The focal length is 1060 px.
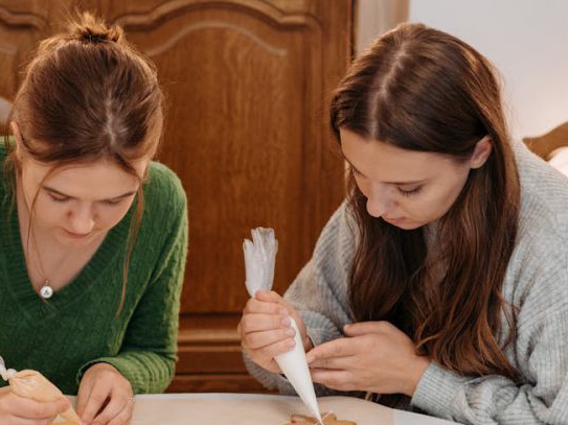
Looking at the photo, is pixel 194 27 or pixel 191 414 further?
pixel 194 27

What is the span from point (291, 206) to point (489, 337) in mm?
1090

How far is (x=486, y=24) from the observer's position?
291 cm

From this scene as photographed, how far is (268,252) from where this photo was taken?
1.57 m

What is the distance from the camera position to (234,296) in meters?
2.69

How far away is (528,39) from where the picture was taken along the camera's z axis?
115 inches

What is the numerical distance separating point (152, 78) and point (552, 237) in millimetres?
658

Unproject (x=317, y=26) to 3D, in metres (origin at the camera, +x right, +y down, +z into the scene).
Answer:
(0.08, -0.45, 2.61)

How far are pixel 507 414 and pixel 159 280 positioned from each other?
69 centimetres

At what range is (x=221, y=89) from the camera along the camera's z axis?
8.56 ft

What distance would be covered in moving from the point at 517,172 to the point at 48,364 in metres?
0.86

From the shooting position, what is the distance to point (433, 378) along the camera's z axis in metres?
1.63

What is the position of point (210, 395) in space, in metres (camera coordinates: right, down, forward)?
(-0.11, 0.29, 1.65)

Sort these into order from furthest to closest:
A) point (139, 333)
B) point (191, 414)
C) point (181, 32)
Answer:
point (181, 32)
point (139, 333)
point (191, 414)

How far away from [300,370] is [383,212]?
274mm

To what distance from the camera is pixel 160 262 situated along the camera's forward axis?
1.91 meters

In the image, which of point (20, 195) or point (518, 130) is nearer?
point (20, 195)

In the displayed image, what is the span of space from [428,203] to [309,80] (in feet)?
3.45

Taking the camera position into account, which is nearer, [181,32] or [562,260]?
[562,260]

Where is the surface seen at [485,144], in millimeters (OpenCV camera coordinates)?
(307, -103, 1637)

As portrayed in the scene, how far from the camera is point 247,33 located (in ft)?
8.54

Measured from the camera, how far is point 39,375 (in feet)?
4.74

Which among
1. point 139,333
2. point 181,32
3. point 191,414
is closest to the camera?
point 191,414
